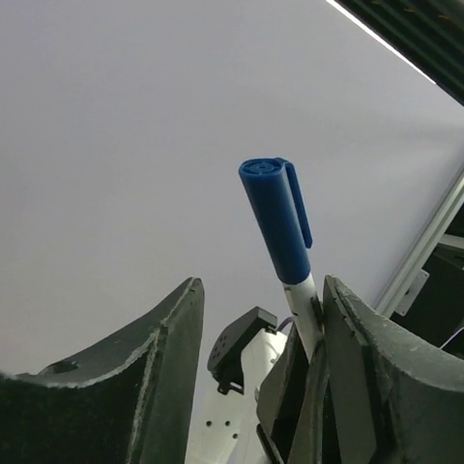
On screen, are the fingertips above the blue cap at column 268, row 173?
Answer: no
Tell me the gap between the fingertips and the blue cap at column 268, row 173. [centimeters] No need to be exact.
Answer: 6
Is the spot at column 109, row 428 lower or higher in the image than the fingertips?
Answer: lower
